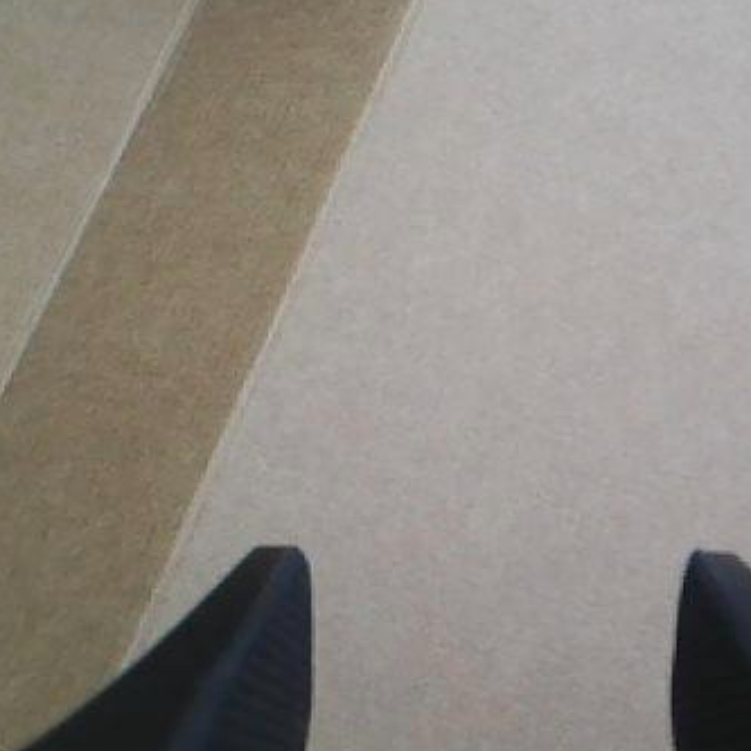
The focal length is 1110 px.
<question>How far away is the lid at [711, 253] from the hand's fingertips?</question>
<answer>Distance is 8.5 in.</answer>
